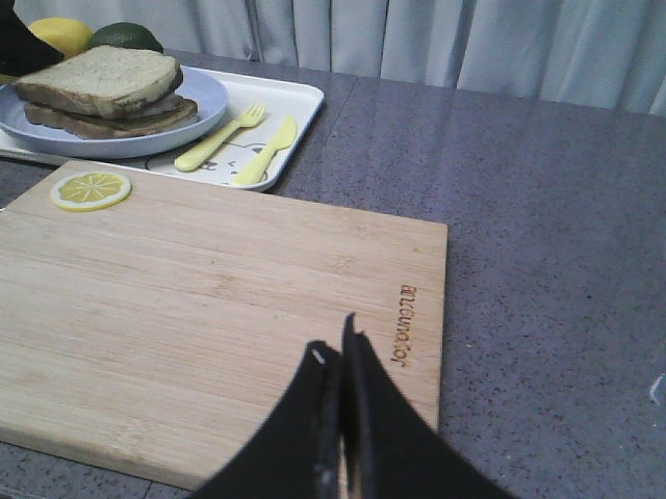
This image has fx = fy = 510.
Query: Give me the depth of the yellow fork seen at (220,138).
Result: 20.5 inches.
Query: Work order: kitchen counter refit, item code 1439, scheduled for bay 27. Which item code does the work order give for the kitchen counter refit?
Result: The item code is 1439.
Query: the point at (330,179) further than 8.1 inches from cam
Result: Yes.
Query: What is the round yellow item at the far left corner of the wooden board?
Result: It is a slice of lemon.
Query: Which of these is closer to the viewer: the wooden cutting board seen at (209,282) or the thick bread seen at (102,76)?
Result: The wooden cutting board.
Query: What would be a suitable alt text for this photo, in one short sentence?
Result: A wooden board lies on a dark speckled countertop near a tray of food and cutlery.
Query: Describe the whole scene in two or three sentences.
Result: A light wooden board with a lemon slice at its far left corner sits on a dark speckled countertop. Behind it, a white tray holds a pale blue plate with bread on it, along with a pale yellow fork and knife. Dark gripper parts reach in from the bottom edge, and white panels stand in the background.
